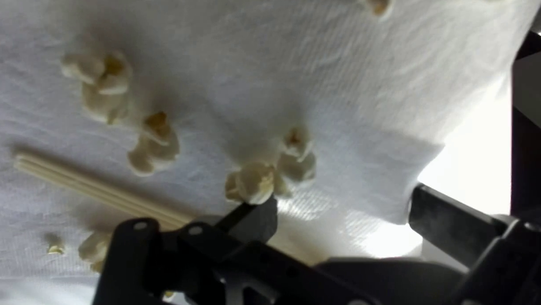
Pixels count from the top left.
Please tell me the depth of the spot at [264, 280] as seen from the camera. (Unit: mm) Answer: Roughly 88 millimeters.
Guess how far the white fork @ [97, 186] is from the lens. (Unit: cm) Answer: Depth: 14.0 centimeters.
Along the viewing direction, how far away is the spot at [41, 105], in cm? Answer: 11.6 centimeters from the camera.
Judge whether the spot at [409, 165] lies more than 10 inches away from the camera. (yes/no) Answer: no
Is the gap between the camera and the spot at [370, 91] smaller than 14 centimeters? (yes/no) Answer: yes
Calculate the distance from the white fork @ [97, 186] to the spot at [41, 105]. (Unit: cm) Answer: Estimated: 4.0 centimeters.
